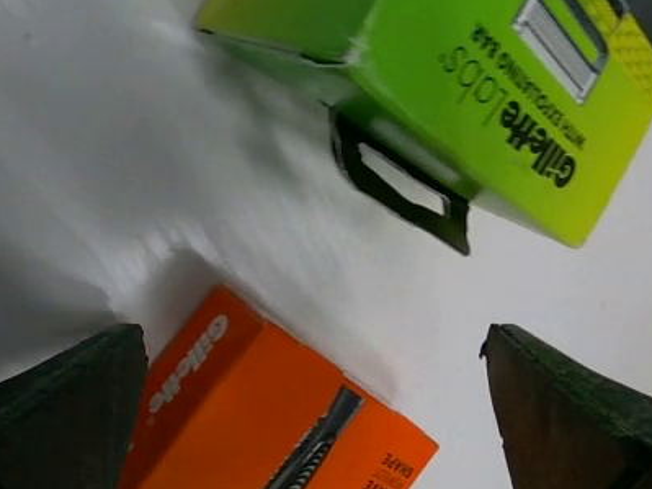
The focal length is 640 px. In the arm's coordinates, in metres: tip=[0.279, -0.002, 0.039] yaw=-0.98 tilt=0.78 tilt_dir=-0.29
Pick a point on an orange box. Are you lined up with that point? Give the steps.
Orange box: pixel (267, 466)
Going straight down, the gripper lands at: (249, 291)
Gap right in the picture ~ -0.010 m (measured parallel to the ground, though from here the point appears right of the landing spot)
Gap up in the picture ~ -0.038 m
Picture right, in the arm's axes = (cos(yaw), sin(yaw)) = (cos(-0.98), sin(-0.98)) = (0.557, -0.830)
Picture up, in the arm's axes = (-sin(yaw), cos(yaw)) = (0.830, 0.557)
Move = gap right * picture right + gap up * picture up = -0.010 * (0.557, -0.830) + (-0.038) * (0.830, 0.557) = (-0.037, -0.013) m
New position = tip + move = (0.279, -0.002) + (-0.037, -0.013) = (0.242, -0.015) m
Distance to move = sqrt((-0.037)**2 + (-0.013)**2) = 0.039 m
Lined up (within 0.02 m)? 0.039 >= 0.02, so no
